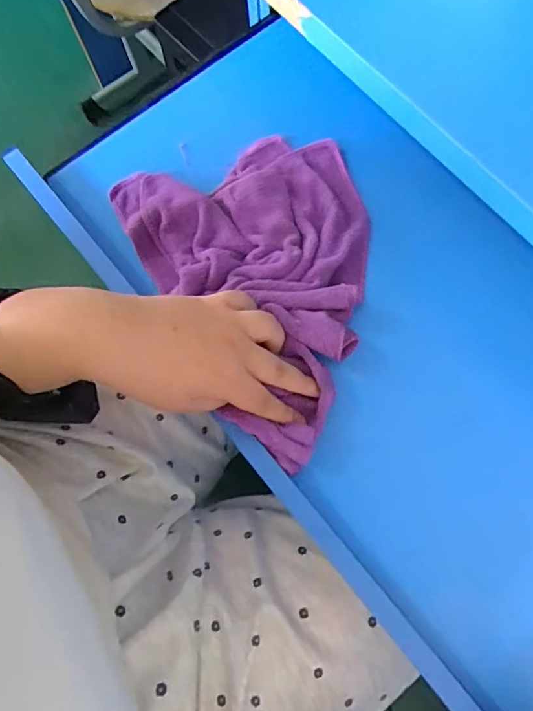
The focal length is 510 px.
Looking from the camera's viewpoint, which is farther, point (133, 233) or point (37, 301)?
point (133, 233)

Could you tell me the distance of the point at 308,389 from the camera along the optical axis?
376 millimetres

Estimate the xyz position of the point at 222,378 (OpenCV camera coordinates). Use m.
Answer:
(-0.027, 0.014, 0.320)

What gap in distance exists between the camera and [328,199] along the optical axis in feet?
1.408

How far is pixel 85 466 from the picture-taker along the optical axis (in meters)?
0.398

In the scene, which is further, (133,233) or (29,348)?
(133,233)

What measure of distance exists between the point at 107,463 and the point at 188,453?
0.081 m

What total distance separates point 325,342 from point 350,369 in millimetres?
41

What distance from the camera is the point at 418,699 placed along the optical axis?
692 mm

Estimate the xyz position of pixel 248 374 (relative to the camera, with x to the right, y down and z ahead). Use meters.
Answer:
(-0.011, 0.012, 0.337)

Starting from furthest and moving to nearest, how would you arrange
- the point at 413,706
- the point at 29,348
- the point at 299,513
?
the point at 413,706 → the point at 299,513 → the point at 29,348

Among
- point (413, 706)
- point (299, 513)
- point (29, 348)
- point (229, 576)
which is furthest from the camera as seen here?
point (413, 706)

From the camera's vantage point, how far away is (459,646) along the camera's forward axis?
342 millimetres

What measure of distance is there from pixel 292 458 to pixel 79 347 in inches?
6.26

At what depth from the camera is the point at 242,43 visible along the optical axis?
478 millimetres

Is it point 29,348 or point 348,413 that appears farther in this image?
point 348,413

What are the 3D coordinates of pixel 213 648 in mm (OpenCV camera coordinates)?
(-37, 207, 367)

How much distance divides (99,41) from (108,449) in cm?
116.2

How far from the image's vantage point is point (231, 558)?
1.352 feet

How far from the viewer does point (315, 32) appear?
355mm

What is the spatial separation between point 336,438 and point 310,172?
22.6cm

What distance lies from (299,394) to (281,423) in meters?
0.027

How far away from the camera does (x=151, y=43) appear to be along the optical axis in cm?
110.7
